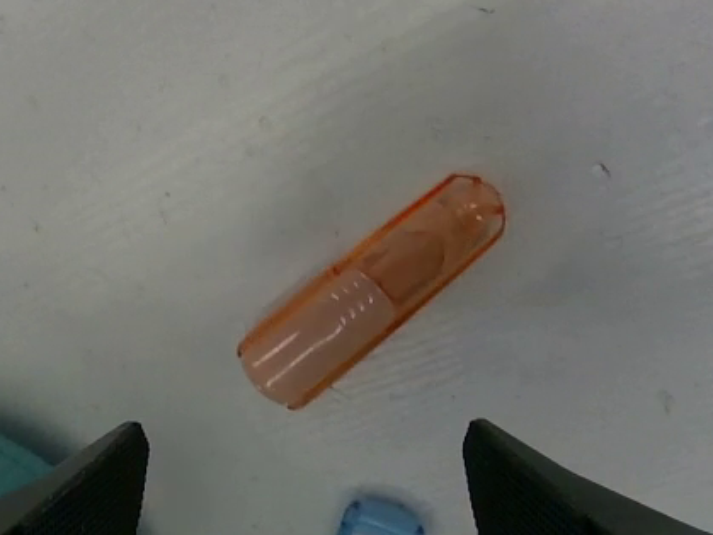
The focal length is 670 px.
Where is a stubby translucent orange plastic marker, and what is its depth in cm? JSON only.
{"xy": [327, 326], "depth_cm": 18.1}
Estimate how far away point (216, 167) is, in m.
0.186
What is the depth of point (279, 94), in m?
0.174
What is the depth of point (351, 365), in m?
0.190
